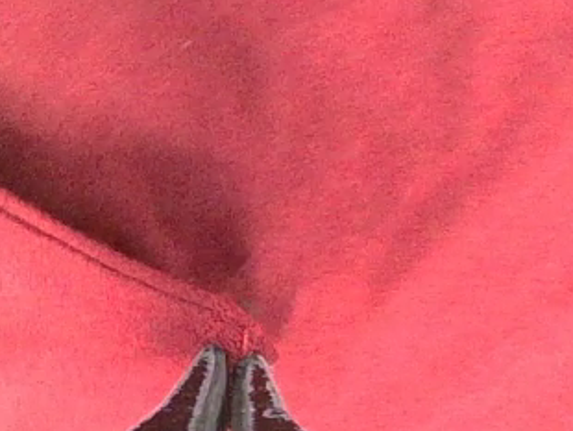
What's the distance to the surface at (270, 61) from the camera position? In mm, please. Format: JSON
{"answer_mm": 154}
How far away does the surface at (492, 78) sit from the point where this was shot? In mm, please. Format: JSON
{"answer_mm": 166}
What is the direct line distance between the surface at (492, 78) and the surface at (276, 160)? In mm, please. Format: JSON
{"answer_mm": 52}
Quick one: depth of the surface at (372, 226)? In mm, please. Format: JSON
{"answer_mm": 180}
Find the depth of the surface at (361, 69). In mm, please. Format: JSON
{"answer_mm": 159}
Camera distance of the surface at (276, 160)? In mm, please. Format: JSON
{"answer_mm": 166}
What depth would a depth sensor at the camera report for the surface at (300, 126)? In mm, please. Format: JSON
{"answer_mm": 163}
